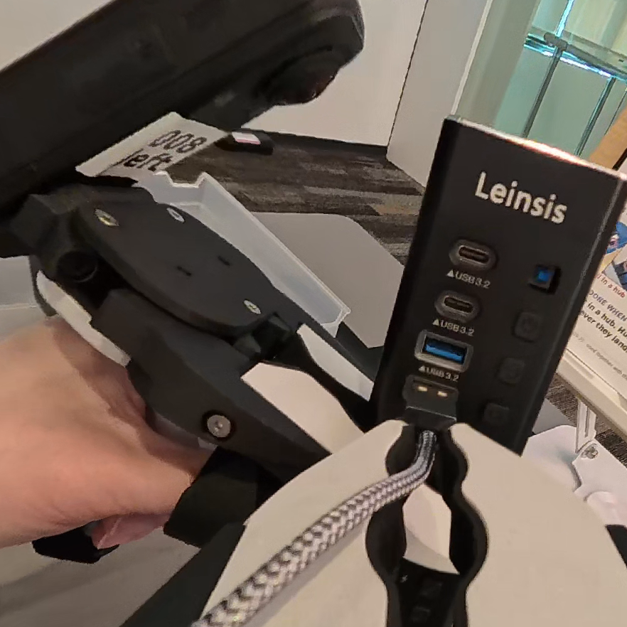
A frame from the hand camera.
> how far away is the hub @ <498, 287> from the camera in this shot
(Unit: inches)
~5.9 in
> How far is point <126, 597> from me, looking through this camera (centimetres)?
~32.1 cm
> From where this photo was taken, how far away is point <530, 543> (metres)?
~0.080 m
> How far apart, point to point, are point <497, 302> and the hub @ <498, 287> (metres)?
~0.004 m
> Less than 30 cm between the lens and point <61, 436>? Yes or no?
Yes
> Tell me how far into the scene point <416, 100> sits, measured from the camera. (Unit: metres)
~3.547 m
